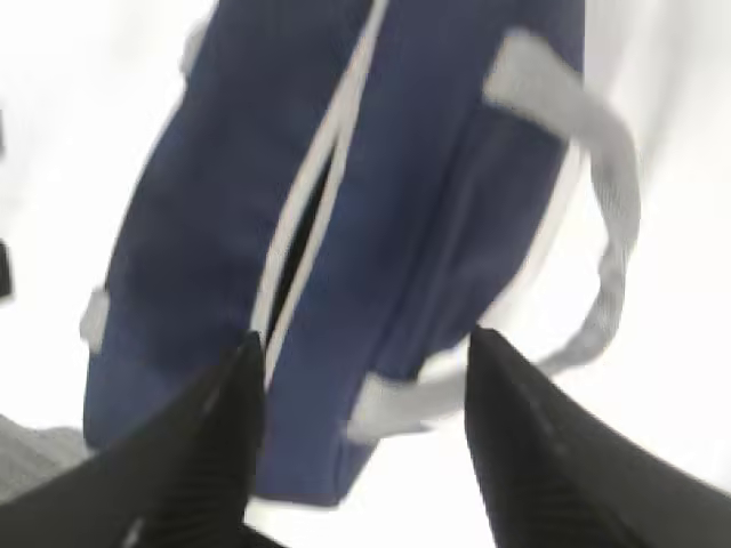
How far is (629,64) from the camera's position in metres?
0.332

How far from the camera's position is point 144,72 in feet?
1.475

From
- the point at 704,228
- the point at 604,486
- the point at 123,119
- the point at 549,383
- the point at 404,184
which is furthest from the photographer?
the point at 123,119

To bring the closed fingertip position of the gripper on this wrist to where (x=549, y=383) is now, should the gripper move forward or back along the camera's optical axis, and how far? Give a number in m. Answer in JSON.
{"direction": "back", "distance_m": 0.026}

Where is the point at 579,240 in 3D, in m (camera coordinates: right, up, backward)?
(0.129, 0.008, -0.344)

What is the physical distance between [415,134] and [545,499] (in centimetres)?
10.7

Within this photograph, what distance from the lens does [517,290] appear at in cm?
35.8

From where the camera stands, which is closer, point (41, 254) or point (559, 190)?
point (559, 190)

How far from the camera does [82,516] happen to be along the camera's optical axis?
0.200 feet

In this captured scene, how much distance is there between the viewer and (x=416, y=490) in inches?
14.94

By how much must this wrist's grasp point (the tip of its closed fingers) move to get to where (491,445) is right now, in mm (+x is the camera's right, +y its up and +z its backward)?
(24, -9, 19)

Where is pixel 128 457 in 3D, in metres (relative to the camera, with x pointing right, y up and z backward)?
(-0.032, -0.027, -0.075)

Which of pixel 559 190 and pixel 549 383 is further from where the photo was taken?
pixel 559 190

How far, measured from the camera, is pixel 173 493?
0.068 meters

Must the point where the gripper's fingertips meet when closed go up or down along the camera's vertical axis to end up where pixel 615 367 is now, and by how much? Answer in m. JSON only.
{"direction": "down", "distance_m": 0.043}

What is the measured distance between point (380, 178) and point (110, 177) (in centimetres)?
37.1

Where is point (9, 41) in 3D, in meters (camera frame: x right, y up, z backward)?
(-0.316, 0.187, -0.497)

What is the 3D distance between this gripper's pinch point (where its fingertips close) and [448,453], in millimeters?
278

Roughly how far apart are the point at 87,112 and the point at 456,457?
1.303 ft

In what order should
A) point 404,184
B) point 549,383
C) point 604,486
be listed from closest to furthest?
point 604,486 → point 549,383 → point 404,184

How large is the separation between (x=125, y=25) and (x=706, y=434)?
1.646 ft

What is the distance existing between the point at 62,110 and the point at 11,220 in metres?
0.110

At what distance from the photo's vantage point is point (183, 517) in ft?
0.236

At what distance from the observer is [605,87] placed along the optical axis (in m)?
0.337

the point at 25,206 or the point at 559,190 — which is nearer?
the point at 559,190

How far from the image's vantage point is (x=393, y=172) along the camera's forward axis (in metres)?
0.161

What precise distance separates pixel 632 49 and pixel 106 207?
1.315 ft
